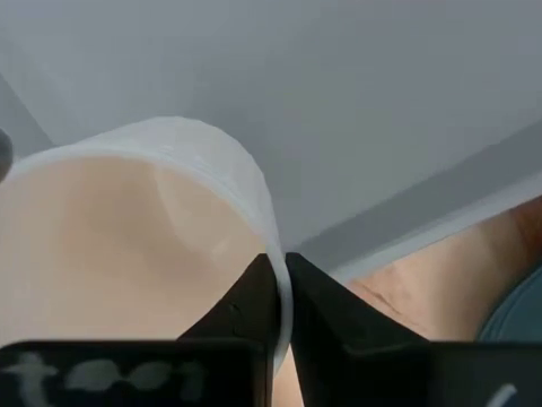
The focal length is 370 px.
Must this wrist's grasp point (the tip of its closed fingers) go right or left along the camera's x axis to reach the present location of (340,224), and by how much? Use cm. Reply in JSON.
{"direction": "right", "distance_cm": 3.2}

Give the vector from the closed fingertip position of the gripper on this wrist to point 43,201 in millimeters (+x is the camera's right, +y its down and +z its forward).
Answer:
(-76, -21, 2)

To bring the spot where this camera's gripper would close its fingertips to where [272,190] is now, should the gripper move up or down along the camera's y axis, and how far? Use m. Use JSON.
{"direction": "up", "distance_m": 0.027}

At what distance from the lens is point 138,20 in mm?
176

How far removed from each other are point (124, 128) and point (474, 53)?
0.15 metres

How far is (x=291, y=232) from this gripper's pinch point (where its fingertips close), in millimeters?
91

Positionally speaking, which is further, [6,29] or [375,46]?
[6,29]

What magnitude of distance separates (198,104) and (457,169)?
0.419ft

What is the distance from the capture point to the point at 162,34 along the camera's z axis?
0.580 feet

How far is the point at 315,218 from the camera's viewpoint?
0.640 ft

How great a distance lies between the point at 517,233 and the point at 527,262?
0.02 metres

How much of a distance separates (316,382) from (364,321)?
0.058 ft

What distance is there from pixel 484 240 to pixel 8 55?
0.27 metres

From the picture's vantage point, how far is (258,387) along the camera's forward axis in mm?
37

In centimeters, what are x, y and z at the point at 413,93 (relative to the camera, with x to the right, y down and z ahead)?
(6.3, -4.9, 16.5)

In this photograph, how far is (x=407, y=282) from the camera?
19.8cm

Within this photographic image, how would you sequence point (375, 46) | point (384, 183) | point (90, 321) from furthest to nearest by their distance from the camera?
point (384, 183) > point (375, 46) > point (90, 321)

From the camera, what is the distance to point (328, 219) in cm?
19.4

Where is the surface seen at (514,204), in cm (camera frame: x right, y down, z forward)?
(9.7, 0.0, 15.1)

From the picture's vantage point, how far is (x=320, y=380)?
7.1 centimetres

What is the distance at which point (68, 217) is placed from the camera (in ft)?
0.42

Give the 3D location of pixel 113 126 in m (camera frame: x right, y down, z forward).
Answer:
(-0.088, -0.043, 0.198)

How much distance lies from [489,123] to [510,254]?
0.07 m

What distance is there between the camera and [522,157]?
6.11 inches

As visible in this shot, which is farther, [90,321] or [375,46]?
[375,46]

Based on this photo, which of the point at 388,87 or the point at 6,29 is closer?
the point at 388,87

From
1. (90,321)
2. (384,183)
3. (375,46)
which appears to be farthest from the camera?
(384,183)
